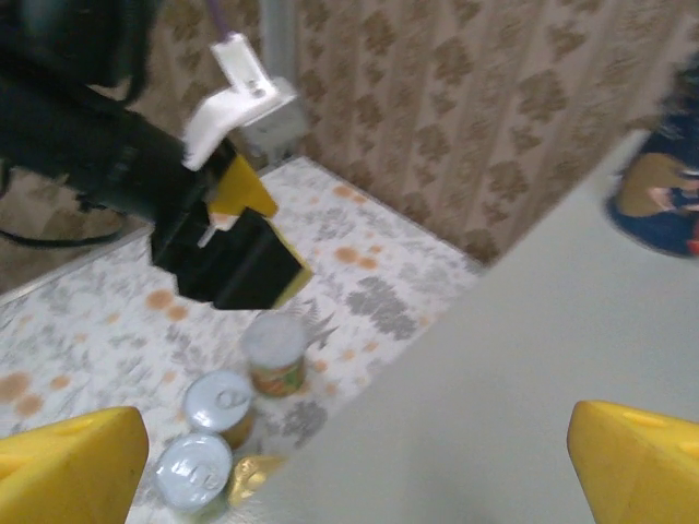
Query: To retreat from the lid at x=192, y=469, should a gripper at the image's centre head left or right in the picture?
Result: Right.
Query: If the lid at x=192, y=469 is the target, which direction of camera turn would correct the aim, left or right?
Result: Left.
